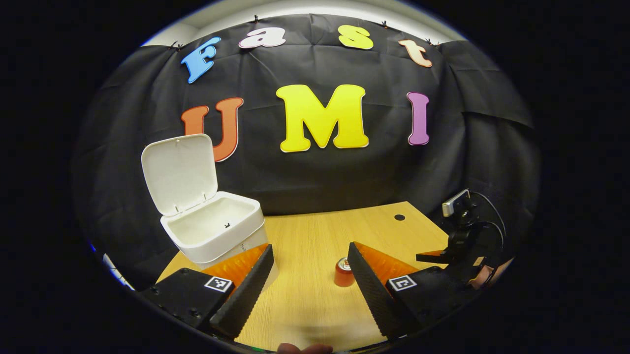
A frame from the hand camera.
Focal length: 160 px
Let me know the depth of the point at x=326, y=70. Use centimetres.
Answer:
The point at x=326, y=70 lies at roughly 49.4 cm from the camera.
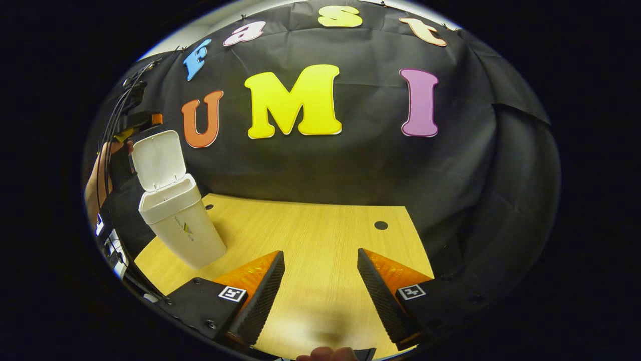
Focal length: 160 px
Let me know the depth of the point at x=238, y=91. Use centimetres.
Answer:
The point at x=238, y=91 lies at roughly 47.7 cm from the camera.
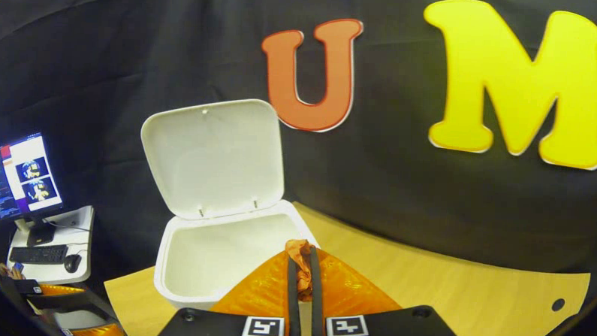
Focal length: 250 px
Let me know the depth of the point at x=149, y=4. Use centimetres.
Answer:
The point at x=149, y=4 lies at roughly 60.2 cm from the camera.
